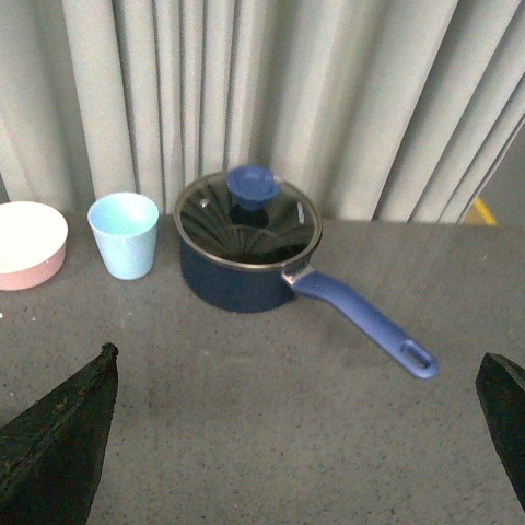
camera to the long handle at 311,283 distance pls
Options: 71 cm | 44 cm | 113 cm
44 cm
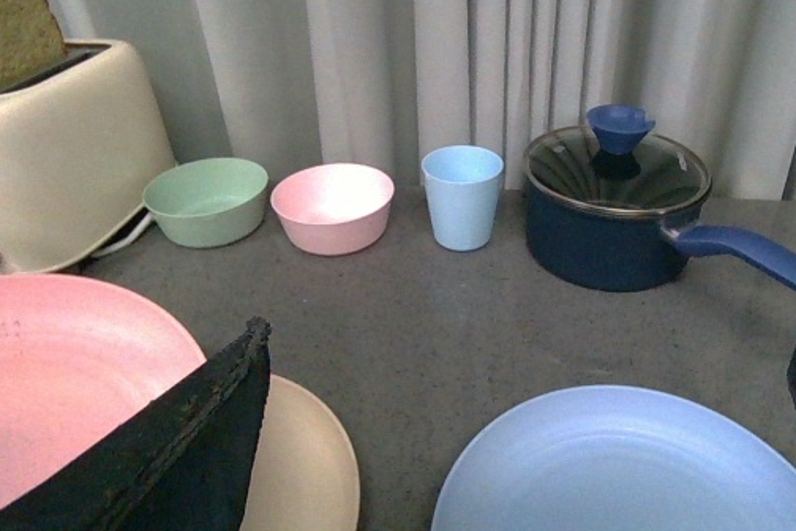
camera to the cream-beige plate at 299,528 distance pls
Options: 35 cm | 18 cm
35 cm
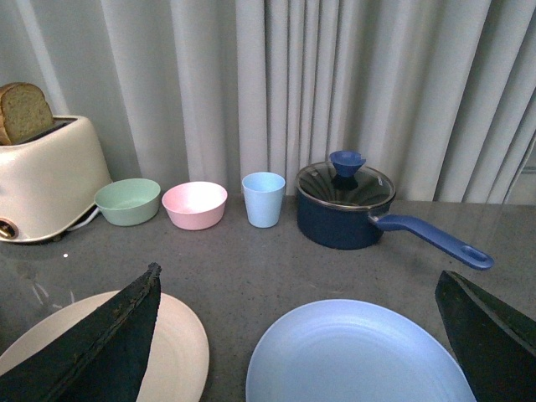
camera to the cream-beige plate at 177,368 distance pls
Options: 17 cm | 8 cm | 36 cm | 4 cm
36 cm
